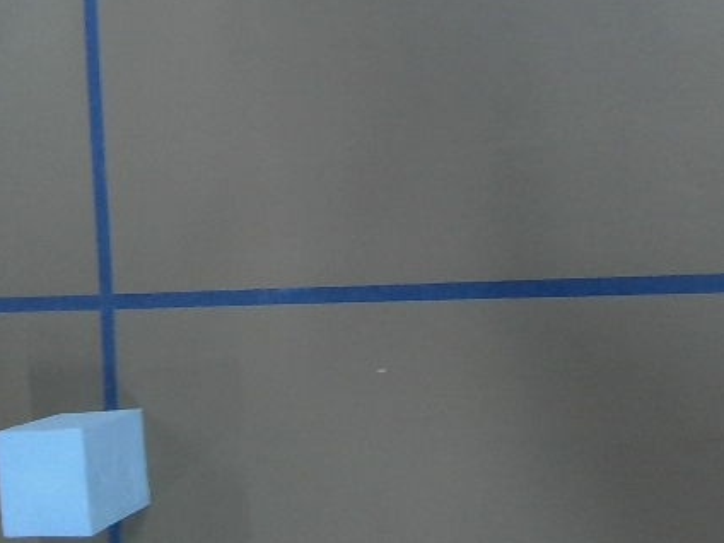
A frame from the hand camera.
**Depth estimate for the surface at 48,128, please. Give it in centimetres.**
52.2

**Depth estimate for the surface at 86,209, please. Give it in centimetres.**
51.5

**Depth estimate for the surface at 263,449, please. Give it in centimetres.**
48.2

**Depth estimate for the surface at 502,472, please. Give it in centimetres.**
44.2

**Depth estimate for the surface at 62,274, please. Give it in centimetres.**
52.0

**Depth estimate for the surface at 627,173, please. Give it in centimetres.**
42.1

